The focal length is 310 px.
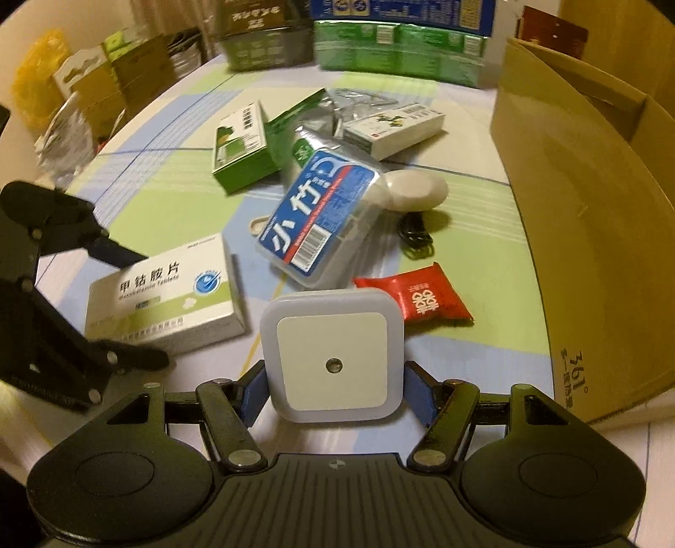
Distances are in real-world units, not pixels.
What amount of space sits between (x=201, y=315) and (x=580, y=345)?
0.222 metres

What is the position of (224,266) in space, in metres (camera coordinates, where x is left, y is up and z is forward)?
(0.073, 0.016, 0.195)

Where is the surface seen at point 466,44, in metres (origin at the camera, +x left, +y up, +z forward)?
(-0.190, 0.362, 0.327)

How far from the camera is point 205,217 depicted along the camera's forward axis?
26.0 cm

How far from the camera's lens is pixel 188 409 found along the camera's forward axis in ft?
0.275

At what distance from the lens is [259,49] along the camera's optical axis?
418mm

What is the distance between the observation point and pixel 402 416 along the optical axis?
16.3 centimetres

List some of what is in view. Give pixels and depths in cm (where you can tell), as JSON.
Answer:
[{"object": "cardboard box", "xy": [591, 236], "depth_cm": 12.9}, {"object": "white square night light", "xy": [333, 358], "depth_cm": 12.7}, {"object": "red sachet", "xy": [416, 297], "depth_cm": 17.9}, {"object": "tablet box", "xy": [165, 299], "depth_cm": 18.4}, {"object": "black cord", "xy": [416, 243]}]

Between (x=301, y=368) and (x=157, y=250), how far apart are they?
0.647 ft

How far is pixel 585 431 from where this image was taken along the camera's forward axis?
5.4 cm

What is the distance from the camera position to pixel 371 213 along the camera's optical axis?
0.610 feet

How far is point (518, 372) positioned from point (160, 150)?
452mm

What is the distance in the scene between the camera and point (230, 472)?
0.054 metres

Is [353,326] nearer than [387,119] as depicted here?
Yes

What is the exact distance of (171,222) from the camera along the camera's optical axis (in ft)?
0.858

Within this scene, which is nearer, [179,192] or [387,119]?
[387,119]

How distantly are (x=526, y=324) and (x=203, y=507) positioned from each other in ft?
0.693

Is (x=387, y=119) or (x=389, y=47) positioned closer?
(x=387, y=119)
